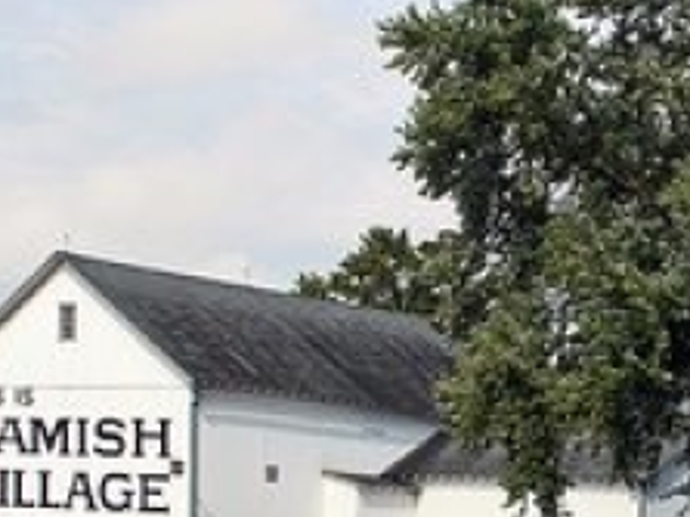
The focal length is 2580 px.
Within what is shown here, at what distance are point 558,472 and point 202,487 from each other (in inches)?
909

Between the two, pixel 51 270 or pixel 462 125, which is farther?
pixel 51 270

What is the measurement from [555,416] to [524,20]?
8696 millimetres

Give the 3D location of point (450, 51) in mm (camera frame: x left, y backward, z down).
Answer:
(-2265, -56005, -4465)

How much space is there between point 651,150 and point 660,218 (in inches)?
79.2

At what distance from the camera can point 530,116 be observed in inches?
2163

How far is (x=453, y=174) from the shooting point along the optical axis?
5756 cm

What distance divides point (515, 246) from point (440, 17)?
17.9ft

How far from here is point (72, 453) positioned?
77.8m

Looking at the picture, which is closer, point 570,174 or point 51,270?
point 570,174

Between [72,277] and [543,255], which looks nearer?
[543,255]

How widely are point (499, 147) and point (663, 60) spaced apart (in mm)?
4085

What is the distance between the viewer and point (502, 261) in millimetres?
58248

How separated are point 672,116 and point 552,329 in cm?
520

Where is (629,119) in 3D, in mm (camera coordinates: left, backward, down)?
(-6067, -55213, -2997)

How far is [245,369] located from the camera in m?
79.0

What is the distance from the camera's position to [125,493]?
76.9 m

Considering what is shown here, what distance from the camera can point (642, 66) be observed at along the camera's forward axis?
2146 inches

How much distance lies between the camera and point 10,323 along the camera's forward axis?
264ft

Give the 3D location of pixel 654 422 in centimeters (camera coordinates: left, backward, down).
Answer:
(-651, -5430, 346)

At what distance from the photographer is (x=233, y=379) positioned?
77.8 m
